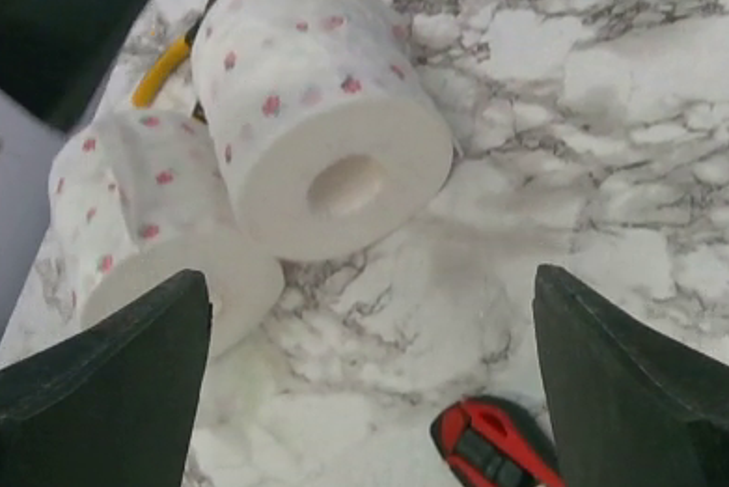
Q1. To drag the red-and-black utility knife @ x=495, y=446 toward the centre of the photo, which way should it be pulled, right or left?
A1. Left

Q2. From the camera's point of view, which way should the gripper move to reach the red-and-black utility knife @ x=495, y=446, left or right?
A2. Right

